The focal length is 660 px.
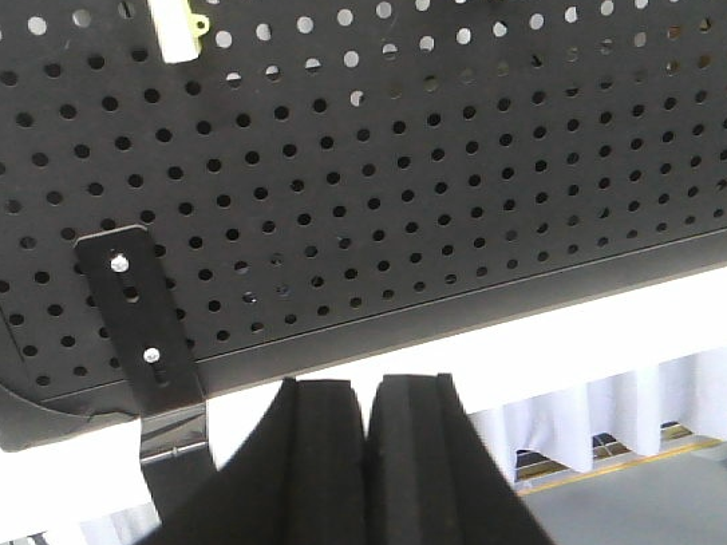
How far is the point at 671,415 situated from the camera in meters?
1.39

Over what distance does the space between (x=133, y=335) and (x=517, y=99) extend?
20.0 cm

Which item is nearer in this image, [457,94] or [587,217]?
[457,94]

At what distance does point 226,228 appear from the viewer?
28.8 centimetres

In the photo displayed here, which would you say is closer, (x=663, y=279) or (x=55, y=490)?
(x=55, y=490)

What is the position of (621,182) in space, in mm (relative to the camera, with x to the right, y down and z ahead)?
(126, -44, 320)

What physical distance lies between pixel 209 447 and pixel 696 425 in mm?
1334

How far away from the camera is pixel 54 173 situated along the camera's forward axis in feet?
0.86

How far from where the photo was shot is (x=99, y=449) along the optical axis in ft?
1.01

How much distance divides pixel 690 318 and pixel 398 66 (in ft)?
0.66

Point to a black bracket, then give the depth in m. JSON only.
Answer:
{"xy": [139, 320], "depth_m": 0.294}

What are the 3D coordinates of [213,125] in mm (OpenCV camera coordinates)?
(-61, -60, 268)

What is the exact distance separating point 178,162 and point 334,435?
20.4 centimetres

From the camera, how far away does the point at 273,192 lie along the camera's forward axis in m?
0.29

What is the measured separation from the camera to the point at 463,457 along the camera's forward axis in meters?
0.09

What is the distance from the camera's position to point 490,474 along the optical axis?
0.283 ft

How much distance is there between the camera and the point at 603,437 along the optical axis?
1.41 meters

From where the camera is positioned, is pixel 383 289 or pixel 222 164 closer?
pixel 222 164
